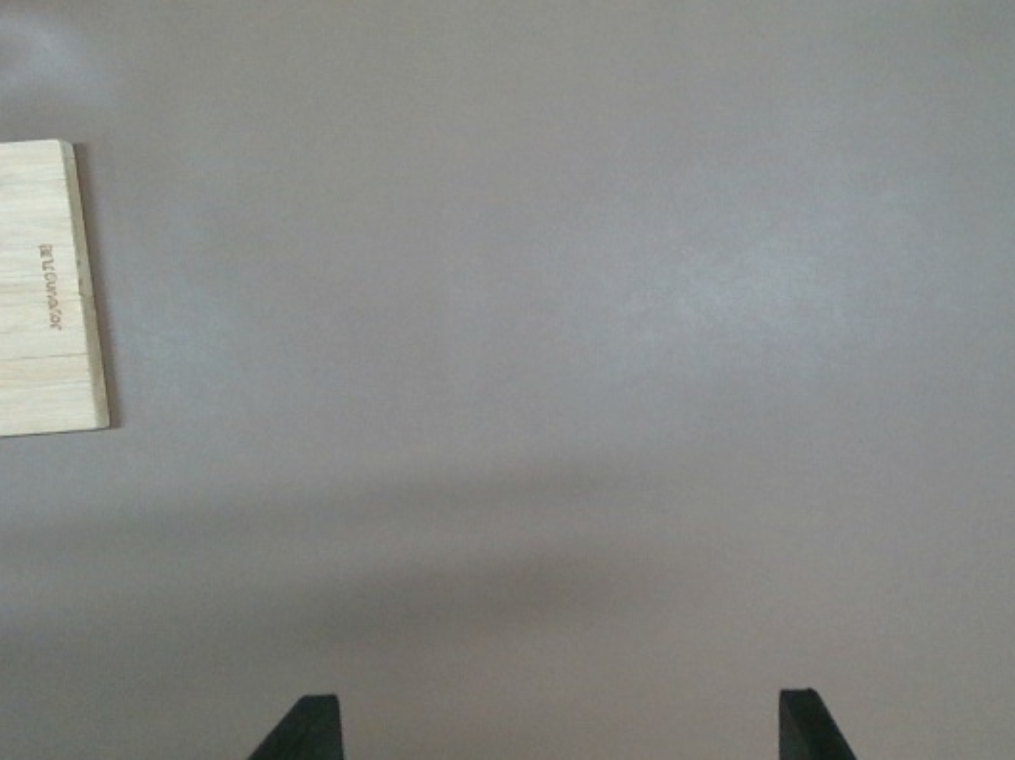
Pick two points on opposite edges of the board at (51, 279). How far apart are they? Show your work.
Physical size ≈ 23.9 cm
Edge pixels: (51, 141), (51, 432)
Size in pixels = 432 − 141 = 291 px
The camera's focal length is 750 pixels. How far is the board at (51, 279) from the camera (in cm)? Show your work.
Distance = focal length × physical size ÷ size in pixels = 750 × 23.9 ÷ 291 = 61.6 cm
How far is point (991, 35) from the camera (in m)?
0.591
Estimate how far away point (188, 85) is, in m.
0.609
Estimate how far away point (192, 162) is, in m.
0.614
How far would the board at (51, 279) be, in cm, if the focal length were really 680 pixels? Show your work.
Distance = focal length × physical size ÷ size in pixels = 680 × 23.9 ÷ 291 = 55.8 cm
